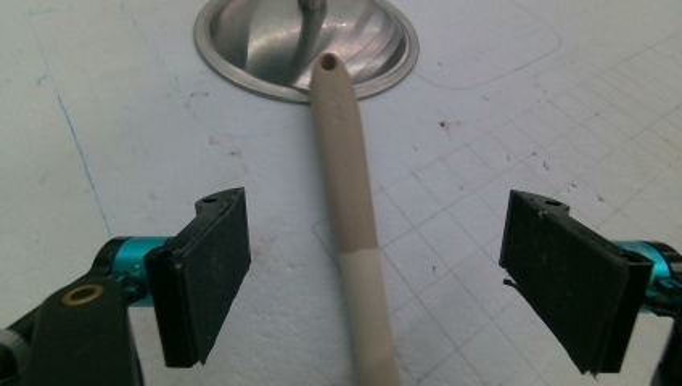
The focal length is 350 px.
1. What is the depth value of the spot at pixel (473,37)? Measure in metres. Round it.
Close to 0.26 m.
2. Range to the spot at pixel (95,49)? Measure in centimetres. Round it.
Roughly 20 cm.
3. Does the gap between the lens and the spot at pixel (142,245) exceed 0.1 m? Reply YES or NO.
NO.
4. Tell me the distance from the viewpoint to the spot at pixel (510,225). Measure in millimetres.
99 mm or so.
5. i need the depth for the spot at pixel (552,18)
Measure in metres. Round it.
Roughly 0.29 m from the viewpoint.
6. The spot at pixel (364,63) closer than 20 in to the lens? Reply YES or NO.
YES.
